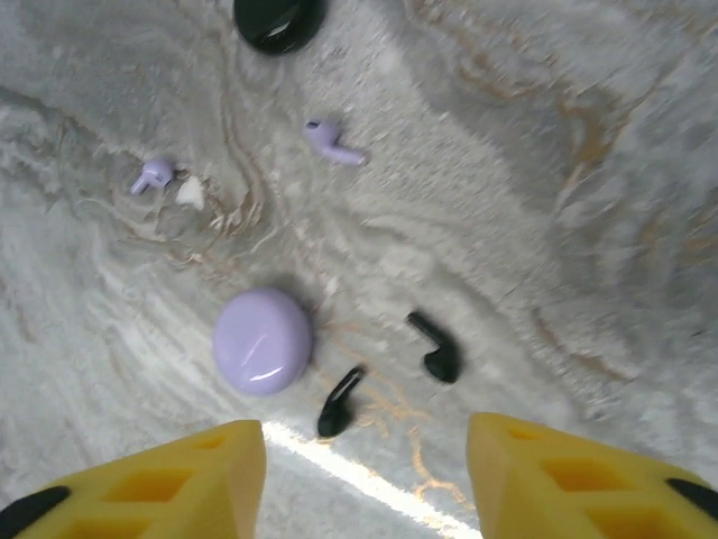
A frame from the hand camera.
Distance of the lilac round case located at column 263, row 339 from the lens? 19 centimetres
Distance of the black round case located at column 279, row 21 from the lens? 21 centimetres
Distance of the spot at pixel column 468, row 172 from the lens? 18 centimetres
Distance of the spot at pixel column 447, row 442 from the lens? 18 centimetres
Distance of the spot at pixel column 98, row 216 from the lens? 28 centimetres
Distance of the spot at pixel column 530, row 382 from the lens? 16 centimetres
